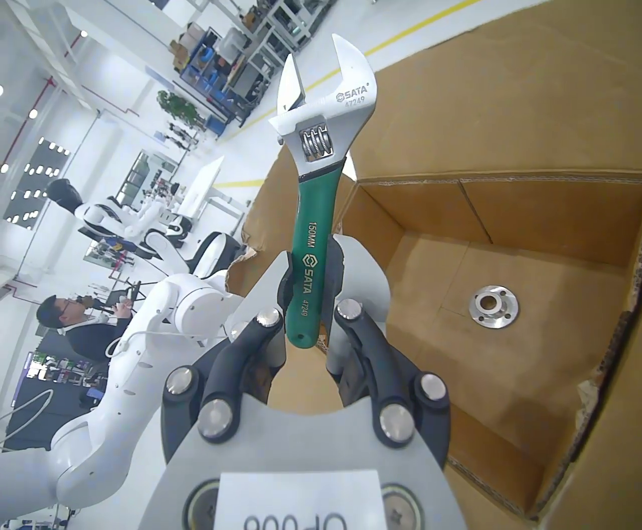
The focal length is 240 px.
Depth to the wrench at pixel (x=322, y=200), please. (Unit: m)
0.119 metres
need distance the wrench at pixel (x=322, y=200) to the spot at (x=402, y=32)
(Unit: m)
2.743 metres
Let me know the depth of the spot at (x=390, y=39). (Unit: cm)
200.4 centimetres
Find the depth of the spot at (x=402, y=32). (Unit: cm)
191.7 centimetres
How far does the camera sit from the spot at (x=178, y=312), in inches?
12.5 inches
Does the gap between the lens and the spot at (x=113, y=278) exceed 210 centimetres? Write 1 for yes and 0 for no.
1
